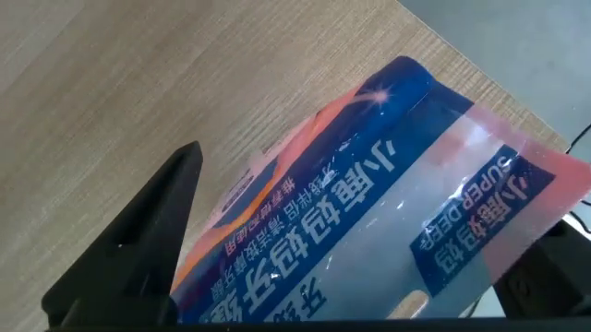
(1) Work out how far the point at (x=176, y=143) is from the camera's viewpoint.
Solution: 0.230m
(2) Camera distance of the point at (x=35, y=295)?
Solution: 0.226m
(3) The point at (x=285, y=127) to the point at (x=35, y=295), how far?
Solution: 0.227m
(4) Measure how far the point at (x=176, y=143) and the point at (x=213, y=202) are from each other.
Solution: 0.053m
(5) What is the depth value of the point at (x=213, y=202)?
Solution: 0.229m
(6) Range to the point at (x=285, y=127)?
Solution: 0.230m
